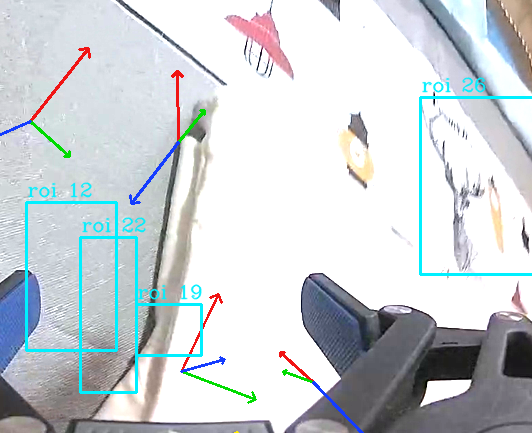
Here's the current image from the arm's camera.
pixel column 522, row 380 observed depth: 7.5 cm
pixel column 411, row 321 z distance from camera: 10.4 cm
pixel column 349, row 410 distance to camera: 7.2 cm
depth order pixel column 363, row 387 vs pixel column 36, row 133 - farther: Pixel column 36, row 133
